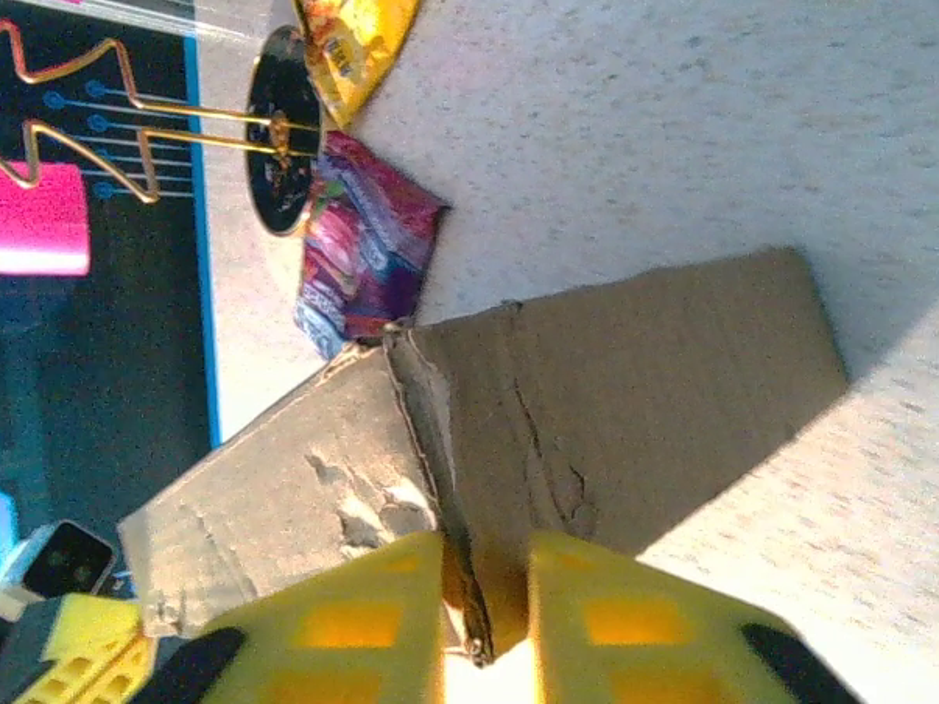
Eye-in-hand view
State the lateral offset of the yellow packet with respect to the gripper tips.
(1) left by 78 mm
(2) right by 78 mm
1
State the distance between the gripper fingertips and the plain brown corrugated cardboard box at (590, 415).
(1) 37 mm
(2) 18 mm
1
What's the z-distance of the yellow packet from the camera?
(1) 179 mm
(2) 738 mm
(3) 364 mm
3
